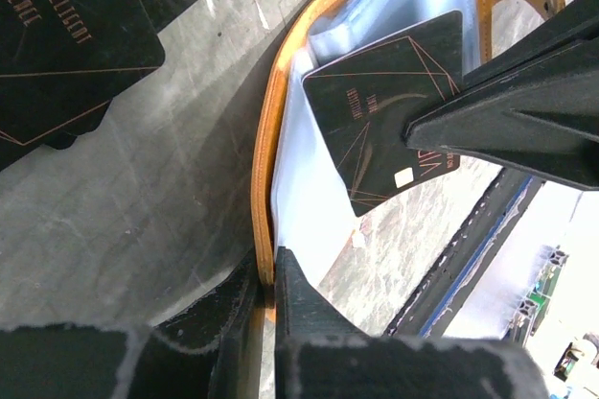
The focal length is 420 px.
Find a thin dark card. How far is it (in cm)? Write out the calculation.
Location: (396, 78)
Edge pixels: (326, 145), (460, 89)
Span in pixels = √((460 − 326)² + (145 − 89)²) = 145 px
Physical span ≈ 5.4 cm
Depth = focal length × physical span ÷ span in pixels = 420 × 5.4 ÷ 145 = 15.6 cm
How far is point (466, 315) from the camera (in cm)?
44.4
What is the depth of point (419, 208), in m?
0.250
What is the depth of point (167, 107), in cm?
10.9
